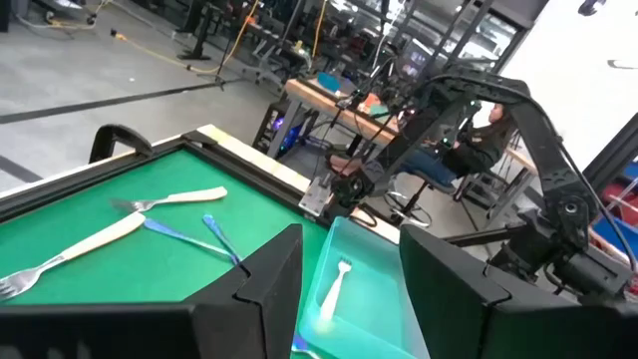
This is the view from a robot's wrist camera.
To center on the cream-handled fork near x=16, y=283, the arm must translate left.
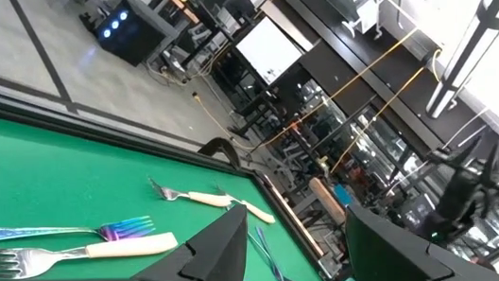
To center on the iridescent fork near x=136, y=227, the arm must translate left.
